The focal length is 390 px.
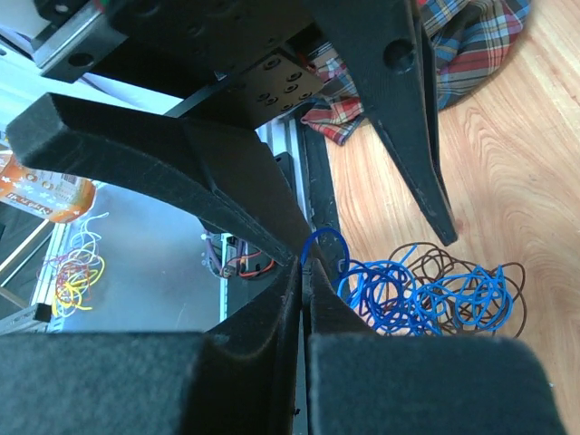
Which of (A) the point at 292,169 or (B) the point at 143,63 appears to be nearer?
(B) the point at 143,63

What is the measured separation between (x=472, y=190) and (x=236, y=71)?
295 millimetres

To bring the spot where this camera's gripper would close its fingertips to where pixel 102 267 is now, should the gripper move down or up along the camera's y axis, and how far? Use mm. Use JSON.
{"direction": "down", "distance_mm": 64}

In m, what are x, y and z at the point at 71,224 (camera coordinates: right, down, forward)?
(-0.434, 0.013, 0.810)

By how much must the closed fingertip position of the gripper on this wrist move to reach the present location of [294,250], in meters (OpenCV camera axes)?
(-0.004, -0.005, 0.007)

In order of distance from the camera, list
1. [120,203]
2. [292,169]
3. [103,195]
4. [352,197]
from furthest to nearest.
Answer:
[103,195] > [120,203] > [292,169] > [352,197]

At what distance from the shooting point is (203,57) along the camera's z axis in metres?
0.11

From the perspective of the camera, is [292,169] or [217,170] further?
[292,169]

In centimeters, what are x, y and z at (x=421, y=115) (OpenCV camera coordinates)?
(3.8, -2.9, 10.9)

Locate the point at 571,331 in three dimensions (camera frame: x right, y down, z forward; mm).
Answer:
(203, 82, 263)

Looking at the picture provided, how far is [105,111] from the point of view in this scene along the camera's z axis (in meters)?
0.11

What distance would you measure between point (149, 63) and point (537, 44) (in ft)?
1.34

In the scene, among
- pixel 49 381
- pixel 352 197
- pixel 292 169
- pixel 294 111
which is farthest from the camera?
pixel 294 111

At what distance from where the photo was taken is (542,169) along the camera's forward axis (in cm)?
32.2

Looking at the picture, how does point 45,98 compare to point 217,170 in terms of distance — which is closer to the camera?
point 45,98

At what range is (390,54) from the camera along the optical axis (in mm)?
98

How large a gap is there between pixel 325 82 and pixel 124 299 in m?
0.42

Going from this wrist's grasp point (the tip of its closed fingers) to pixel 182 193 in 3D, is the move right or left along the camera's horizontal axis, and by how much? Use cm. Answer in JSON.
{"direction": "left", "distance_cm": 4.1}

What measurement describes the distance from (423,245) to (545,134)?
0.15 meters

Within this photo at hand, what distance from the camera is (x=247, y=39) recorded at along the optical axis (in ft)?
0.36

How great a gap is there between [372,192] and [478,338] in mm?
393

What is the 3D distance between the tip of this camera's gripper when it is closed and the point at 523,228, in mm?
251

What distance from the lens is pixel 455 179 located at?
367mm

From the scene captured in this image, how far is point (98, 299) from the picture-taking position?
2.086ft

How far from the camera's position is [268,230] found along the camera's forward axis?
14.6cm

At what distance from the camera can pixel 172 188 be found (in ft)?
0.42
